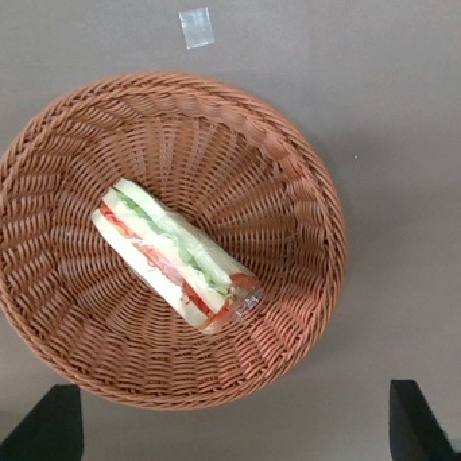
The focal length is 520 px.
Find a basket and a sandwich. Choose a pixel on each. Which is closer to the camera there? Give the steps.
Basket: at (53, 272), depth ≈ 47.2 cm
Sandwich: at (174, 255), depth ≈ 39.0 cm
Depths: 39.0 < 47.2
Answer: sandwich
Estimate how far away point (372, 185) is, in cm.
48.1
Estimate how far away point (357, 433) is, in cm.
54.4
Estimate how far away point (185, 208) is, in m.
0.464
